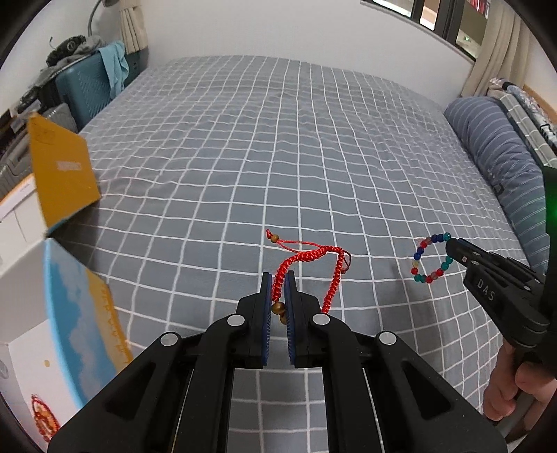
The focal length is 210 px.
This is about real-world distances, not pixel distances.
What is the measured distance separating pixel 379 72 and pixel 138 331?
1206mm

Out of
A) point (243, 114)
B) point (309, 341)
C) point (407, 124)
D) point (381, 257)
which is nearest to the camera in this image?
point (309, 341)

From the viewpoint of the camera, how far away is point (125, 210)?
0.926 ft

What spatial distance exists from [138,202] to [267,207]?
8.35 inches

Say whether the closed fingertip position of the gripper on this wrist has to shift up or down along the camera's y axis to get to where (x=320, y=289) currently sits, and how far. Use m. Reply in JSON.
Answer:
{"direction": "down", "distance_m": 0.037}

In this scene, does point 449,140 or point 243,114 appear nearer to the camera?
point 243,114

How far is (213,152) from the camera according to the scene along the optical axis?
387 millimetres

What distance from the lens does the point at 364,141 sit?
1.581 ft

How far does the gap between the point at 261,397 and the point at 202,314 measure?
0.363 ft

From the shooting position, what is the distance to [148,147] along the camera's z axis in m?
0.388

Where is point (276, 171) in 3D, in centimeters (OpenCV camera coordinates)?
(0.0, -9.8, 36.5)

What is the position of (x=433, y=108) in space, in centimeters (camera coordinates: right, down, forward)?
(76.4, -58.4, 70.7)

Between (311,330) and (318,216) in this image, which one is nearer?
(311,330)

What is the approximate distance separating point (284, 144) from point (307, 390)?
427 mm

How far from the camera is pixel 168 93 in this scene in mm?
575

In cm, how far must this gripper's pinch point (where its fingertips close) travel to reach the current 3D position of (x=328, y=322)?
6.3

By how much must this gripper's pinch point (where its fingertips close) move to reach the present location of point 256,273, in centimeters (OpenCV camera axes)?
(-2.3, 1.7, 11.6)

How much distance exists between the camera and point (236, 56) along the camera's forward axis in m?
0.696

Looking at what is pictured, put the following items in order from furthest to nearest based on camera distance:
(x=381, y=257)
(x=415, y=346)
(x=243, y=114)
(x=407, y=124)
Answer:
1. (x=407, y=124)
2. (x=243, y=114)
3. (x=381, y=257)
4. (x=415, y=346)

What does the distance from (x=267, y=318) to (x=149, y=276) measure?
21.3cm

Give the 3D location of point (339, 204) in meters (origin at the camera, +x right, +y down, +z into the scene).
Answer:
(0.102, -0.039, 0.333)

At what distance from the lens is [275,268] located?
0.829 ft

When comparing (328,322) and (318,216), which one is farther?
(318,216)

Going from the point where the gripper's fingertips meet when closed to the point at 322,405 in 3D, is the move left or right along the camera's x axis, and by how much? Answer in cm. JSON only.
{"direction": "right", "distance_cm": 4.8}

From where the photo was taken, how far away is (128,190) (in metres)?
0.307

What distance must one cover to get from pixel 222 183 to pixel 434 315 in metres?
0.385

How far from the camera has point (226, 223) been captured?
0.287 m
